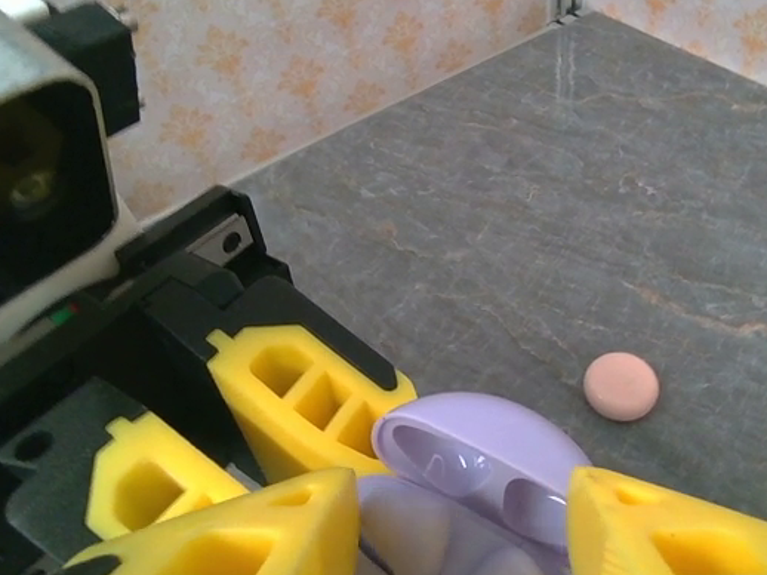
Q: Which way could the pink round disc at pixel (622, 386) slide in the image and risk hitting the open lid at pixel (479, 442), left or right?
[a] left [b] right
A: a
Q: Does a leftward nudge carry the pink round disc at pixel (622, 386) away from the centre or toward the centre of the image?
[a] away from the centre [b] toward the centre
A: b
